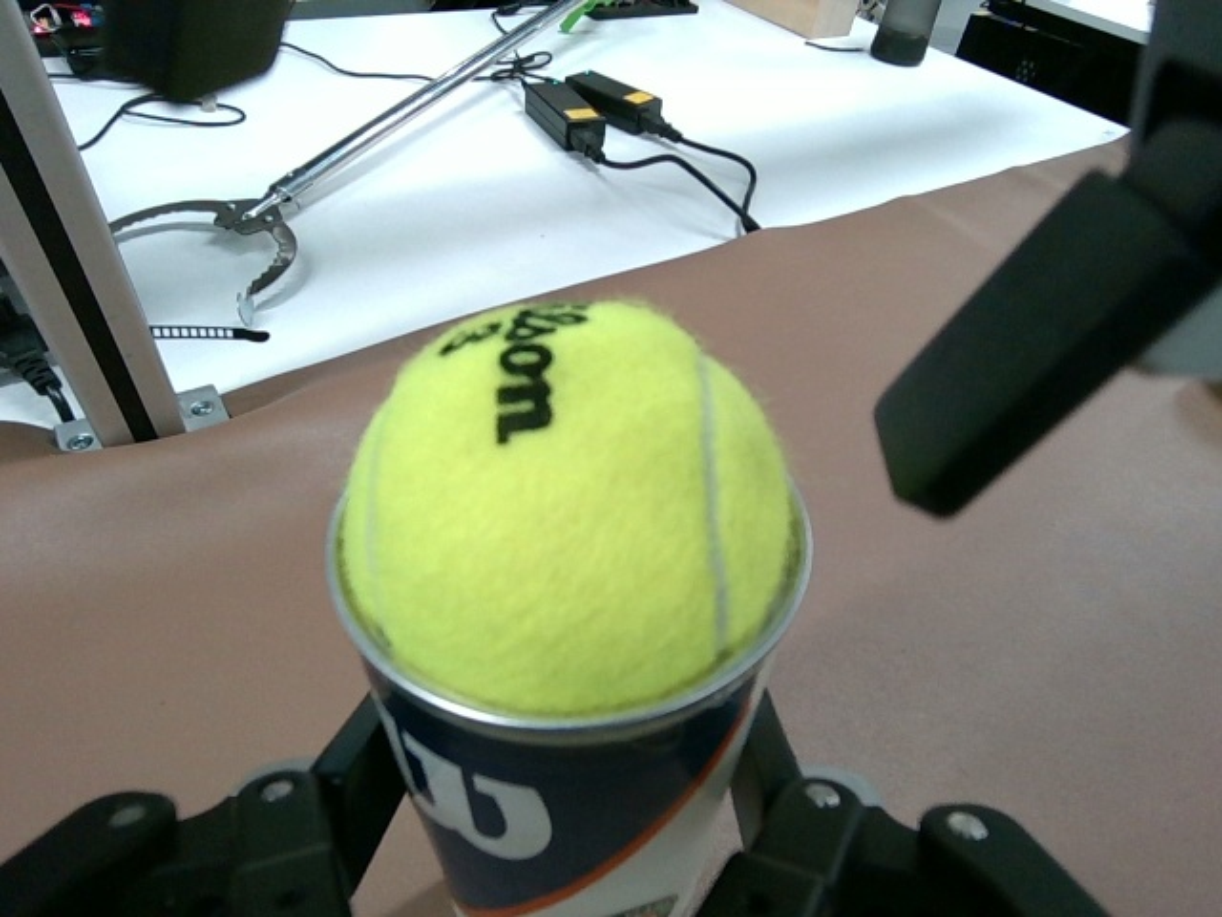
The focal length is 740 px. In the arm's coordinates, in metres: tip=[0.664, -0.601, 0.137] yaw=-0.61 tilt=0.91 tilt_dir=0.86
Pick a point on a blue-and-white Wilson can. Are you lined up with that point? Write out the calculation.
Blue-and-white Wilson can: pixel (554, 816)
Spot straight below the gripper: (570, 746)
Gap right in the picture ≈ -0.005 m
Gap up in the picture ≈ -0.035 m
Picture right, in the arm's axes = (cos(yaw), sin(yaw)) = (cos(-0.61), sin(-0.61)) = (0.820, -0.573)
Picture up, in the arm's axes = (-sin(yaw), cos(yaw)) = (0.573, 0.820)
Move = gap right · picture right + gap up · picture up = -0.005 · (0.820, -0.573) + (-0.035) · (0.573, 0.820) = (-0.024, -0.026) m
Goal = tip + move = (0.664, -0.601) + (-0.024, -0.026) = (0.640, -0.627) m
Length of the move = √((-0.024)² + (-0.026)²) = 0.035 m
Lined up (within 0.02 m)? 0.035 ≥ 0.02, so no
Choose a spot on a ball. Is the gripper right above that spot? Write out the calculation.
Ball: pixel (566, 524)
Spot straight below the gripper: (570, 746)
Gap right in the picture ≈ -0.007 m
Gap up in the picture ≈ -0.020 m (measured in the arm's xy plane; from this camera angle, the point appears above the landing spot)
Picture right, in the arm's axes = (cos(yaw), sin(yaw)) = (cos(-0.61), sin(-0.61)) = (0.820, -0.573)
Picture up, in the arm's axes = (-sin(yaw), cos(yaw)) = (0.573, 0.820)
Move = gap right · picture right + gap up · picture up = -0.007 · (0.820, -0.573) + (-0.020) · (0.573, 0.820) = (-0.017, -0.012) m
Goal = tip + move = (0.664, -0.601) + (-0.017, -0.012) = (0.647, -0.613) m
Length of the move = √((-0.017)² + (-0.012)²) = 0.021 m
Lined up (within 0.02 m)? 0.021 ≥ 0.02, so no
